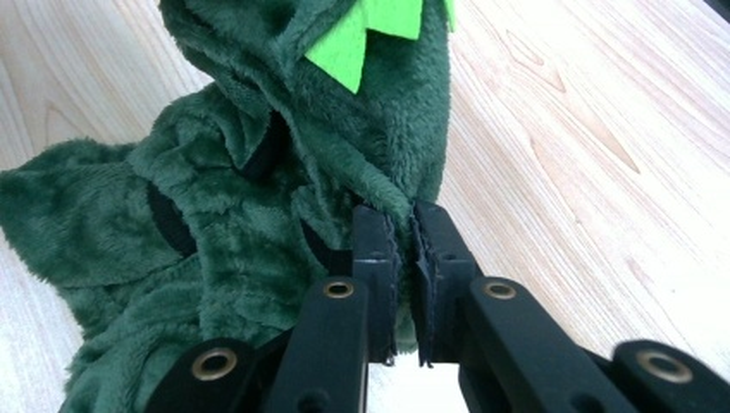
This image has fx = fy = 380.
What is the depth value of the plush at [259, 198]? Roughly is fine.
~170 mm

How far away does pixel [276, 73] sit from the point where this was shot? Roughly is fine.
~94 mm

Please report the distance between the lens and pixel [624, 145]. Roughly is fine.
~246 mm

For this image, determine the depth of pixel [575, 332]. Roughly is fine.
~196 mm

